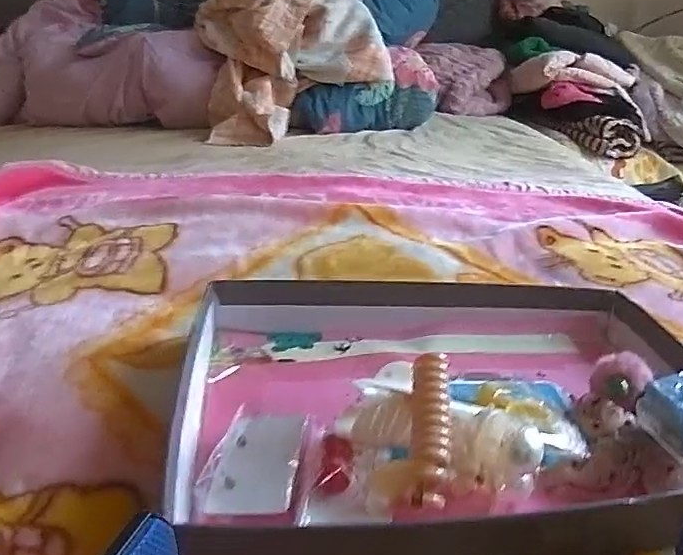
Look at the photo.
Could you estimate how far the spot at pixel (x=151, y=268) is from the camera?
Somewhere near 51.6 centimetres.

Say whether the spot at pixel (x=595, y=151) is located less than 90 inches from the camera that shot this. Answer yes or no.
Yes

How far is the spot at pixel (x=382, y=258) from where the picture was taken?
57.1 centimetres, roughly.

